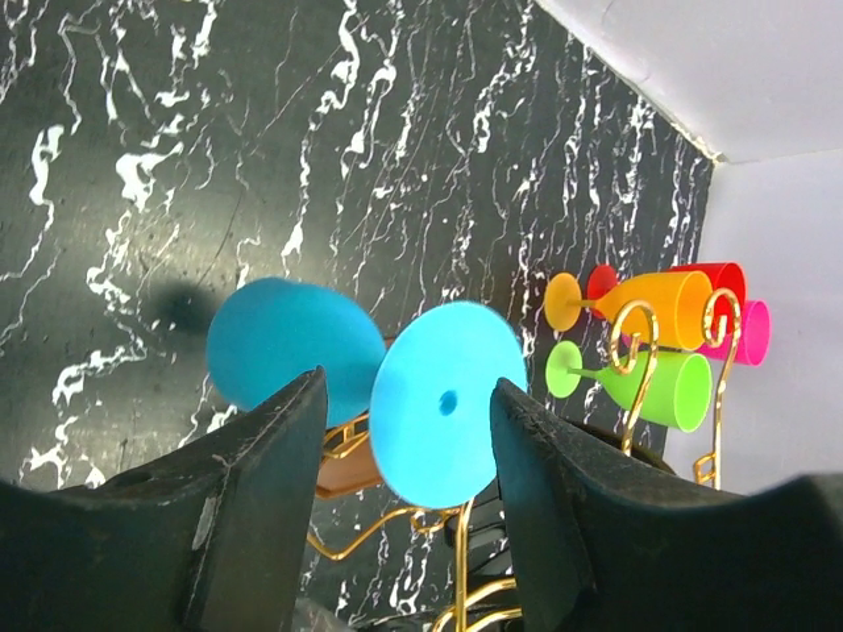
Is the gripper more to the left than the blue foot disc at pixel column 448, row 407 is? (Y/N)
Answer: Y
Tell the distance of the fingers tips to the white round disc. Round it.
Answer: There isn't a white round disc in this view.
